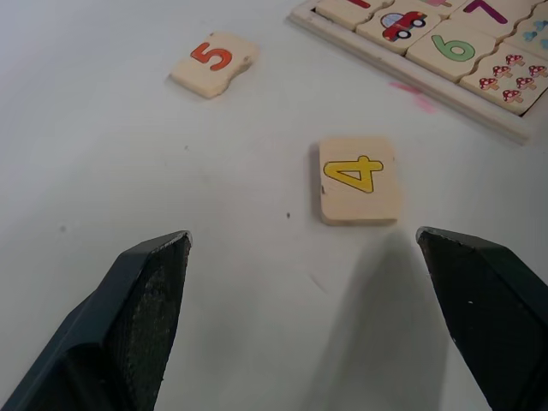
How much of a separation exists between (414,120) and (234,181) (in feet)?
0.269

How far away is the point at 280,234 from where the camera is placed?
4.69 inches

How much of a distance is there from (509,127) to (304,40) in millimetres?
107

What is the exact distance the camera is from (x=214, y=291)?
109 millimetres

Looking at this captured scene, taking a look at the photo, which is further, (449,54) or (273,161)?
(449,54)

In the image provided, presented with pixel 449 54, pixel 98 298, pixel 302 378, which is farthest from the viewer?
pixel 449 54

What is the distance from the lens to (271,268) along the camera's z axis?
112 millimetres

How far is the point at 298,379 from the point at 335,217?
51 mm

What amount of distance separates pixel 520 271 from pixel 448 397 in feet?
0.146

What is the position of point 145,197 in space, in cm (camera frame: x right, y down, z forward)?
(-5.0, -0.1, 13.1)

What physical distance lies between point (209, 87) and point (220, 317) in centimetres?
10.4

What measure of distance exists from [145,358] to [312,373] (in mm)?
49

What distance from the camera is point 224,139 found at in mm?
145

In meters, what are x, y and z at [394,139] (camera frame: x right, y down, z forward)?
(0.049, -0.025, 0.141)

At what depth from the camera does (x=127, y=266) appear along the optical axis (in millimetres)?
70

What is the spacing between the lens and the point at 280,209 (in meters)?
0.125

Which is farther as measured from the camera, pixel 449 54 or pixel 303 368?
pixel 449 54

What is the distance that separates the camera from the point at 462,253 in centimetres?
8.0

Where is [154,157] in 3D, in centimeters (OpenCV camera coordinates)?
(-5.0, -1.8, 14.2)

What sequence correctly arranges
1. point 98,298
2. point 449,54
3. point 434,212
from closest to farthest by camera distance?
1. point 98,298
2. point 434,212
3. point 449,54

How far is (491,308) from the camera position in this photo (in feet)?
0.228

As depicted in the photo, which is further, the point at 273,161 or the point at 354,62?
the point at 354,62

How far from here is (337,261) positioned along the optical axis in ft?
0.369
